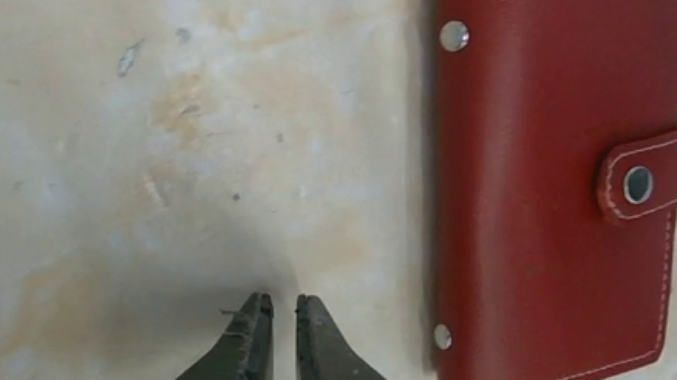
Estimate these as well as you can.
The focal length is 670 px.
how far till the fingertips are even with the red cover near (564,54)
The red cover near (564,54): 5.1 cm.
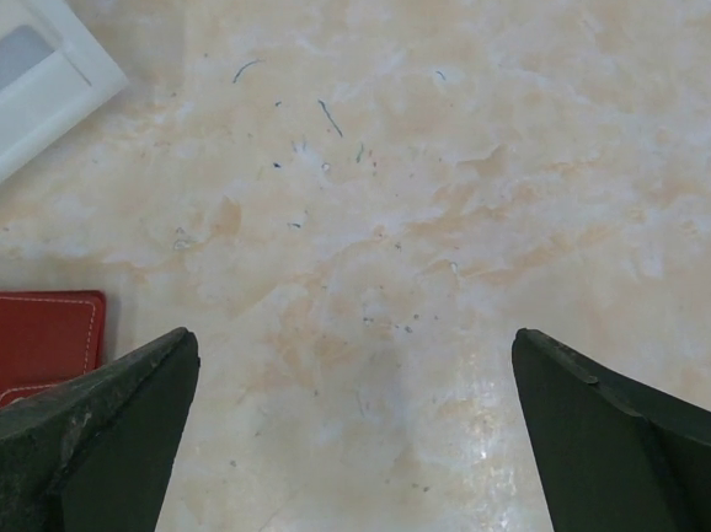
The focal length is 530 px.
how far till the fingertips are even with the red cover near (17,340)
The red cover near (17,340): 4.6 cm.
